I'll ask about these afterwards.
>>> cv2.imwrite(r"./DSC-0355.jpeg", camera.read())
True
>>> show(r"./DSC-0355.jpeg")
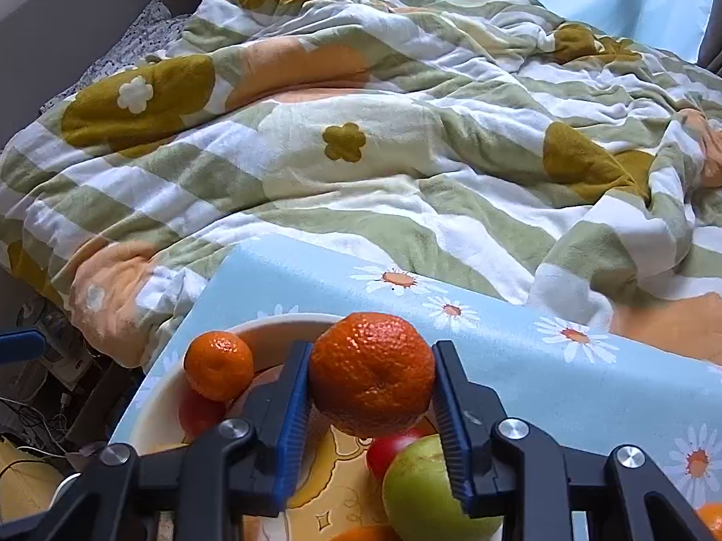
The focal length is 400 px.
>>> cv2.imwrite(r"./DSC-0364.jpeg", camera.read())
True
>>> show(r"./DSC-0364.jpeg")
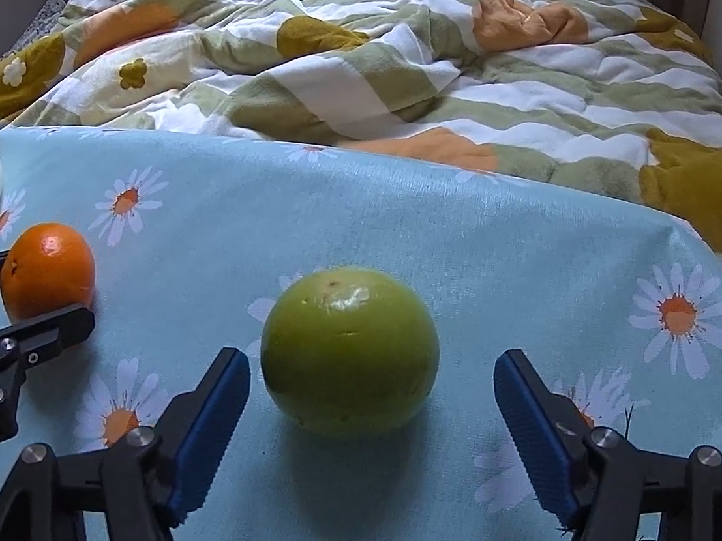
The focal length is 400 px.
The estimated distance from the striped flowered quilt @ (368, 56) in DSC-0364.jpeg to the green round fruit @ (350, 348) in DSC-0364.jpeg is 42.1cm.
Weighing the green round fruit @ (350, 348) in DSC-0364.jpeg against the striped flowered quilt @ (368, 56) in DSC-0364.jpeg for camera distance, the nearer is the green round fruit.
